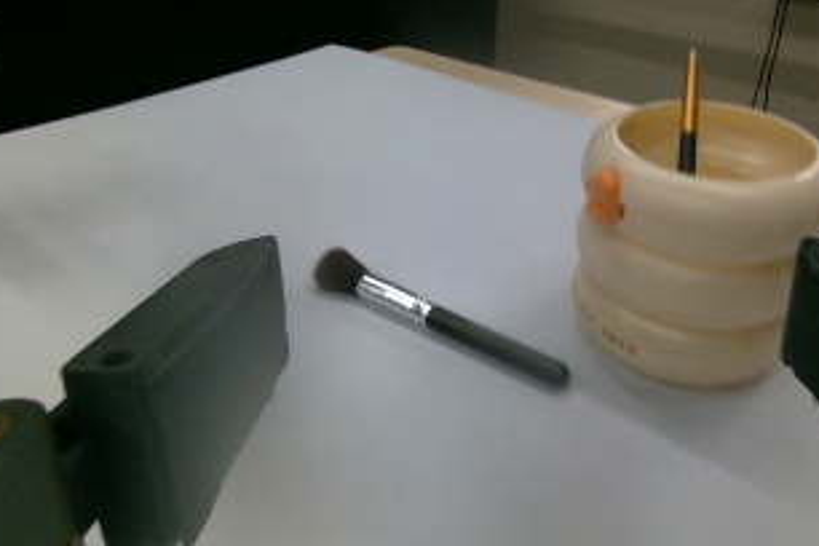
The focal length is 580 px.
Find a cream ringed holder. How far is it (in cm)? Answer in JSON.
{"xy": [705, 236], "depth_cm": 20.6}
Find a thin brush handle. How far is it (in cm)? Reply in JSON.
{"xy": [689, 108], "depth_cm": 26.3}
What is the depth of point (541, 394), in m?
0.251
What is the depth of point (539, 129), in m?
0.484
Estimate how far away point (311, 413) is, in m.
0.244
